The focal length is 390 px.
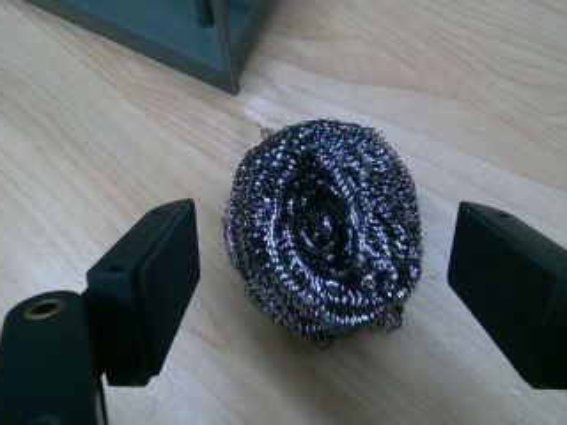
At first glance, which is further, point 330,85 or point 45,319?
point 330,85

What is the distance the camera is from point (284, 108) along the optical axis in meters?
0.162

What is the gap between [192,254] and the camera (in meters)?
0.097

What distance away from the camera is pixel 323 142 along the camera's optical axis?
0.110 meters

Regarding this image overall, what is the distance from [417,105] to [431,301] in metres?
0.081

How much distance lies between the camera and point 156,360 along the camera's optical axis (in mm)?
74

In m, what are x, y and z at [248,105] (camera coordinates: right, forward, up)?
(-0.014, 0.163, 0.045)

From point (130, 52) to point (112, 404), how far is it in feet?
0.472

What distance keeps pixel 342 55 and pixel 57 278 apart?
0.481ft

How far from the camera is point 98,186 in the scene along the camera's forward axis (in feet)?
0.504

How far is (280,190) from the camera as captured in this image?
0.106 meters

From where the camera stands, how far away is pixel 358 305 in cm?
9.6

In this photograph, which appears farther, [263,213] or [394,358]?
[394,358]

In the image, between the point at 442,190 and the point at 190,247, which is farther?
the point at 442,190

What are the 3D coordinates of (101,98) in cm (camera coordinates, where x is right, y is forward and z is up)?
(-7.8, 16.7, 4.9)

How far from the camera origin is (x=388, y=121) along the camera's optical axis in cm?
15.8

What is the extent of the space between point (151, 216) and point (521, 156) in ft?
0.467

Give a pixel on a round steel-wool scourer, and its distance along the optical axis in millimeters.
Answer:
[325, 229], 103 millimeters
